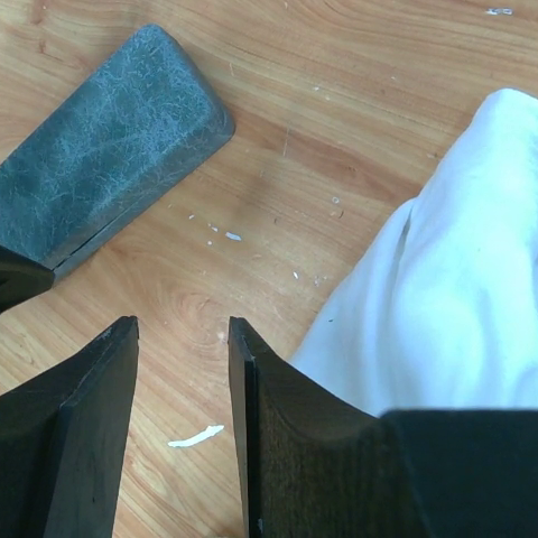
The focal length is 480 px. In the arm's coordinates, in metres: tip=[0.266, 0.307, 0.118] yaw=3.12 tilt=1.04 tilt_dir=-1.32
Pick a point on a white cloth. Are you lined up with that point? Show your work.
White cloth: pixel (503, 307)
Going straight down, the gripper lands at: (271, 327)
Error right in the picture ≈ 0.090 m
Error up in the picture ≈ 0.007 m
Picture right, in the arm's axes = (cos(yaw), sin(yaw)) = (cos(3.12), sin(3.12)) = (-1.000, 0.022)
Picture up, in the arm's axes = (-sin(yaw), cos(yaw)) = (-0.022, -1.000)
Move = error right · picture right + error up · picture up = 0.090 · (-1.000, 0.022) + 0.007 · (-0.022, -1.000) = (-0.090, -0.005) m
New position = tip + move = (0.266, 0.307) + (-0.090, -0.005) = (0.176, 0.302) m
Length of the move = √((-0.090)² + (-0.005)²) = 0.090 m
Lined up (within 0.02 m)? 0.090 ≥ 0.02, so no
